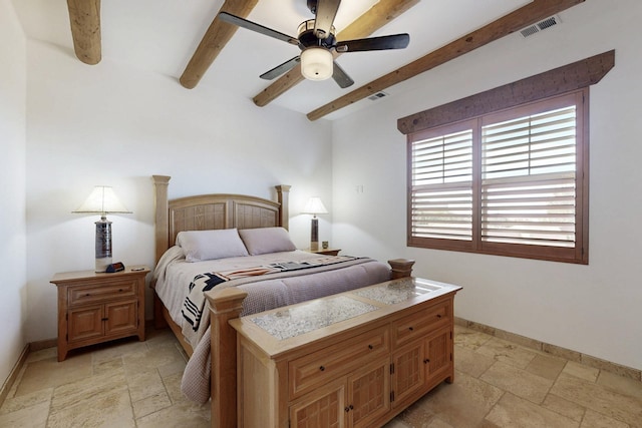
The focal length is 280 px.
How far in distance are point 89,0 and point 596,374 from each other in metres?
4.75

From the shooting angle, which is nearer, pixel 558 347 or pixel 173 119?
pixel 558 347

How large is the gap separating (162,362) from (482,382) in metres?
2.63

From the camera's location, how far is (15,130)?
7.72 ft

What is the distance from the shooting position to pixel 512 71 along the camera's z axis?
9.32ft

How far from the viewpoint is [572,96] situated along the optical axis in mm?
2488

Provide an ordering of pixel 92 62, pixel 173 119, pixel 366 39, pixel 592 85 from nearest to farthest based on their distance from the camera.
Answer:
pixel 366 39, pixel 592 85, pixel 92 62, pixel 173 119

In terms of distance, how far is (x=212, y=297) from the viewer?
1.47 meters

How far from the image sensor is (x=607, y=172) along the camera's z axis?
2.32 meters

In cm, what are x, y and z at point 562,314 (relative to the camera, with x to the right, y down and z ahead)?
(218, 91, 255)

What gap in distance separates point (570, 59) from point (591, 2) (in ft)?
1.37

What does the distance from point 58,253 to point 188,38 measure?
2454 mm

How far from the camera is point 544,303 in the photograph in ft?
8.73

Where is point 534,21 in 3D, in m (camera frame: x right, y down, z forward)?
(1.76, -1.59, 2.33)

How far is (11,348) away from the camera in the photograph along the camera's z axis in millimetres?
2178

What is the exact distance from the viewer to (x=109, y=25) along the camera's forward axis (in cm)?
252

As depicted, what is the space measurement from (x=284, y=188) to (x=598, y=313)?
366 centimetres

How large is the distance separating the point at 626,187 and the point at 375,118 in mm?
2857

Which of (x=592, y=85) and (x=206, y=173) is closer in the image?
(x=592, y=85)

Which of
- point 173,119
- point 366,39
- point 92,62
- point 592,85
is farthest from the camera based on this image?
point 173,119

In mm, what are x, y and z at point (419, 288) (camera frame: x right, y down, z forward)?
(750, 563, 2143)

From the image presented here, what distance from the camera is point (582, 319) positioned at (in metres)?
2.45
